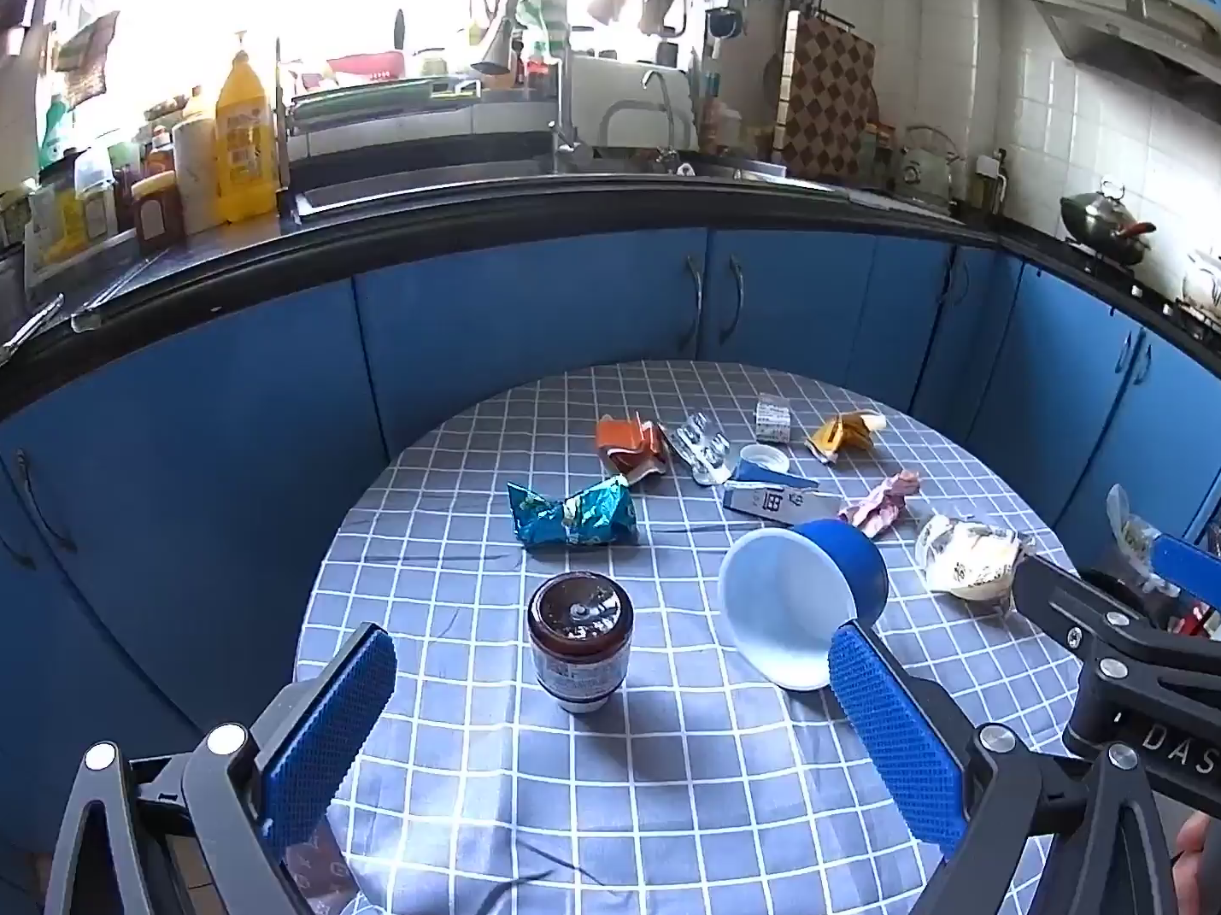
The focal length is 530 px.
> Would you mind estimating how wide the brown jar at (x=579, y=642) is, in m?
Around 0.041 meters, I'd say.
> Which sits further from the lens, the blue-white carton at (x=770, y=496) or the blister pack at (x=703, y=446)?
Looks like the blister pack.
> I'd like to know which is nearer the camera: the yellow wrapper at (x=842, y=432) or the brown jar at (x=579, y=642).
Should be the brown jar.
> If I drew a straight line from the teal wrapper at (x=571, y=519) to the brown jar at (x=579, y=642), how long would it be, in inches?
Looks like 4.9 inches.
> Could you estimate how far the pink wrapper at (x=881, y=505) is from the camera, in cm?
Roughly 36.9 centimeters.
